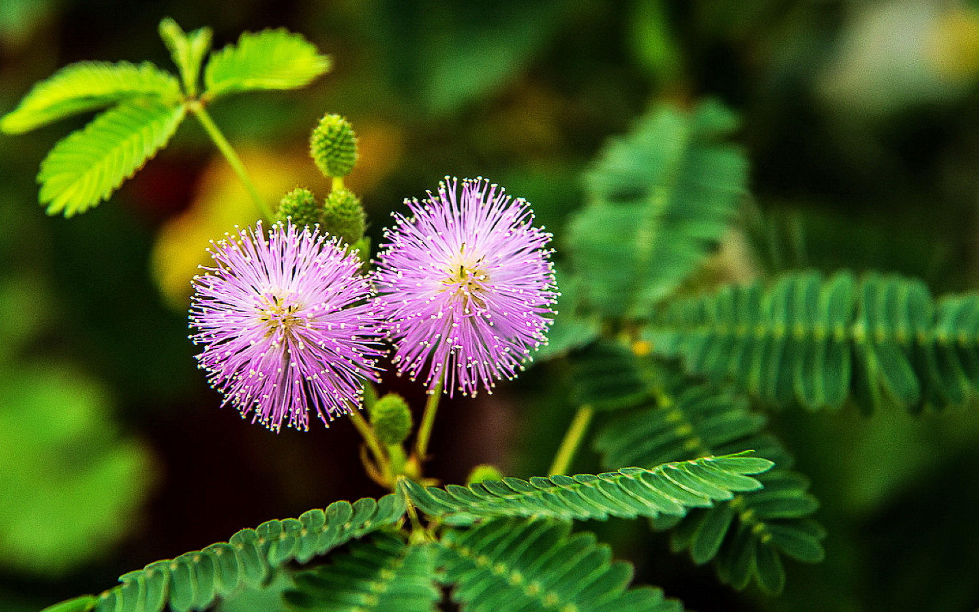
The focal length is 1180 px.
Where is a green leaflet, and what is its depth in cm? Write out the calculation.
Pixel: (594, 490)
Opposite edges: (418, 505), (771, 464)
Size in pixels = sqrt((771 - 418)**2 + (505 - 464)**2) = 355 px
Actual size ~ 3.4 cm
Depth = focal length * actual size / size in pixels = 1180 * 3.4 / 355 = 11.3 cm
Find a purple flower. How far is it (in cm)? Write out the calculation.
Pixel: (465, 285)
Opposite edges: (457, 387), (475, 179)
Size in pixels = sqrt((475 - 457)**2 + (387 - 179)**2) = 209 px
Actual size ~ 2.1 cm
Depth = focal length * actual size / size in pixels = 1180 * 2.1 / 209 = 11.9 cm
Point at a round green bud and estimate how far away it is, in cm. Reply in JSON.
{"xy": [334, 146], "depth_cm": 12.3}
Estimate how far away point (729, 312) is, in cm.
15.3
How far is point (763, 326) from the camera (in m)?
0.15
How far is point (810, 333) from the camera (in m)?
0.15
